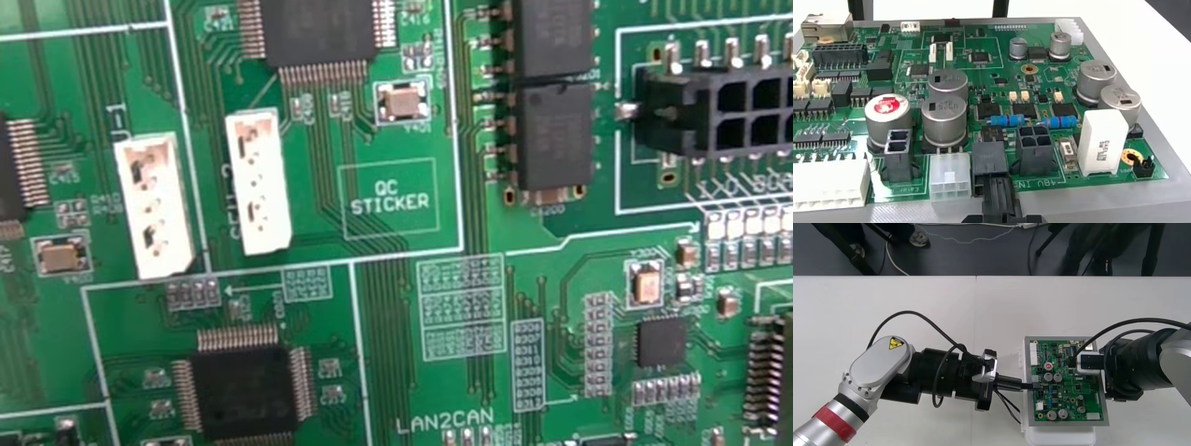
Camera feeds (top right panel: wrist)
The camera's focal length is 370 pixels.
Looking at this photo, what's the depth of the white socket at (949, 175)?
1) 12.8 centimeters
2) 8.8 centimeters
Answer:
1
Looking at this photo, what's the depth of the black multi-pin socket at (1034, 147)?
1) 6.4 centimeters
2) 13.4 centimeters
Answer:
2
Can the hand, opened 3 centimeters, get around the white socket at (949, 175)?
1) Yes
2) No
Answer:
1
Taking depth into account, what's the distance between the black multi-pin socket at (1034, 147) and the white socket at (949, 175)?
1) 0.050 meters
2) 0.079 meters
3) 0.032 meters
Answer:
3
